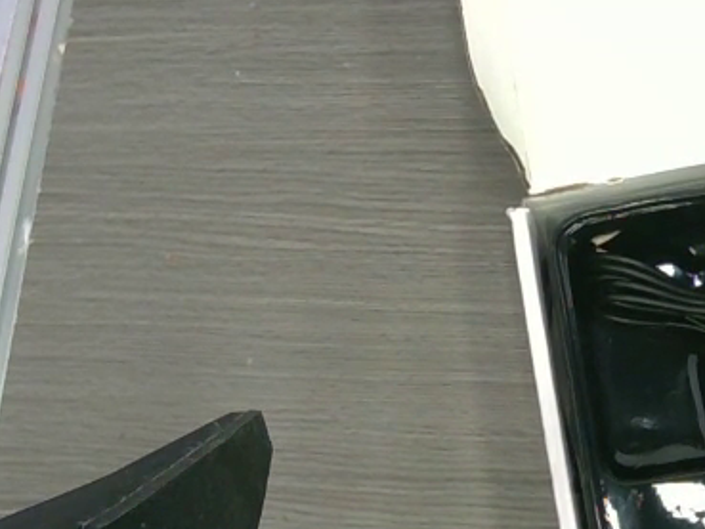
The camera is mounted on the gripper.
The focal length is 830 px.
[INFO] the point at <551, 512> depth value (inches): 12
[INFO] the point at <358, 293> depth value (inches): 14
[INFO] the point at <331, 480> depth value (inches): 14
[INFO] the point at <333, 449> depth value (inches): 14
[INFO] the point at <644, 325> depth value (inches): 12
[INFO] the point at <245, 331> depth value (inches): 15
